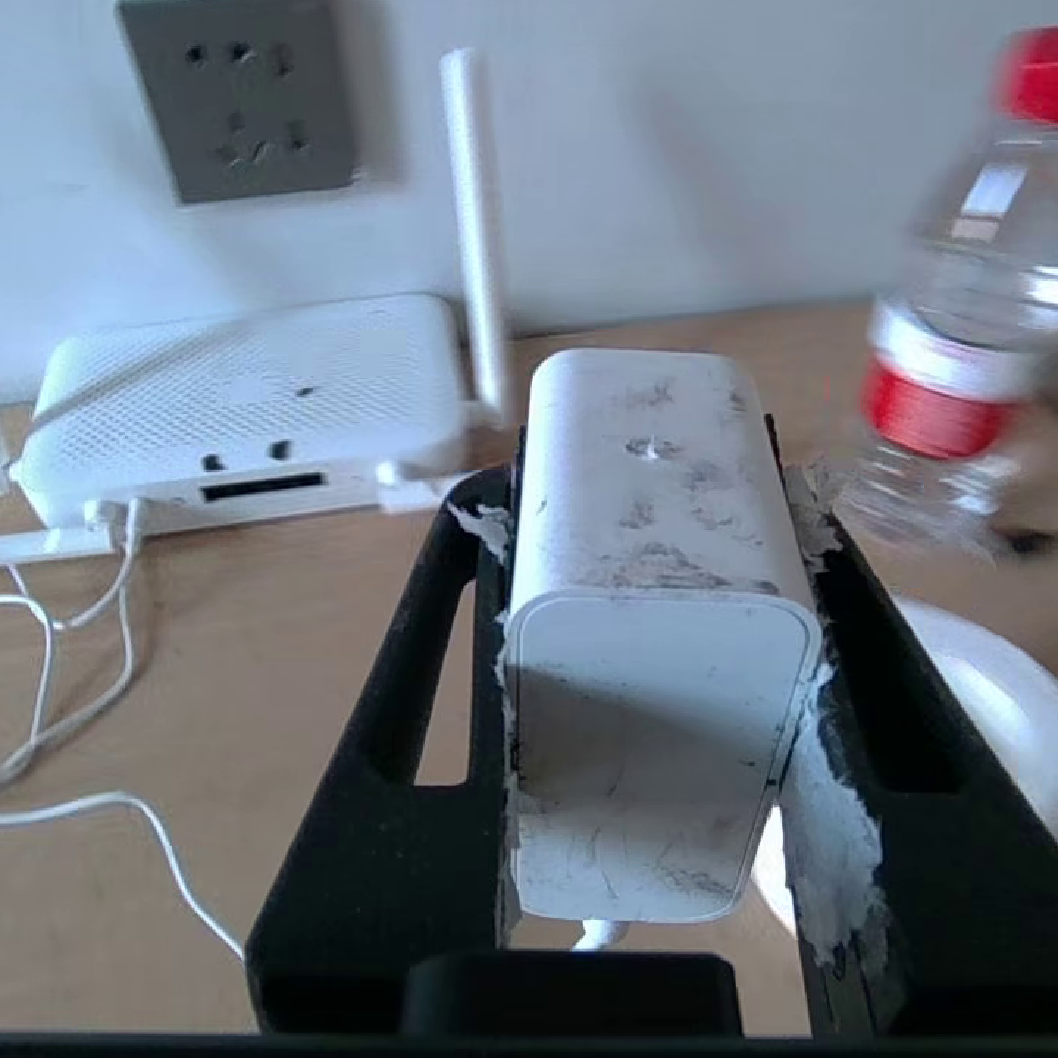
1. The adapter: how wide, in cm?
The adapter has a width of 2.9 centimeters.
2. Determine the length of the adapter. Measure in cm.
At its longest, the adapter measures roughly 6.8 centimeters.
